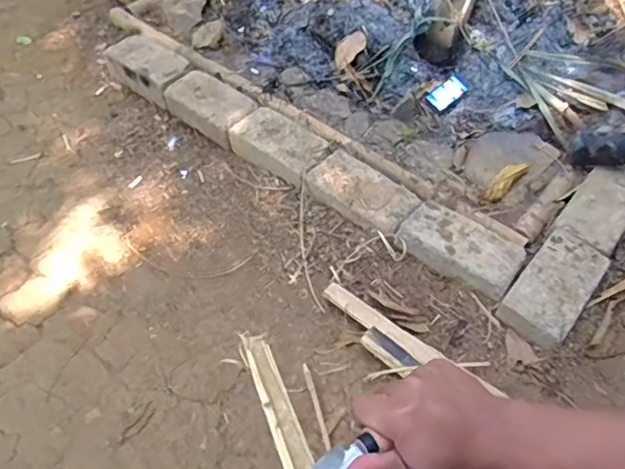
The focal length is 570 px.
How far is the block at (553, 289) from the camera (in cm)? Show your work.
Edge pixels: (587, 244), (521, 336)
True span ≈ 18.7 cm
Span in the image = sqrt((587 - 521)^2 + (336 - 244)^2) = 113 px
Depth = focal length * true span / span in the image = 570 * 18.7 / 113 = 94.3 cm
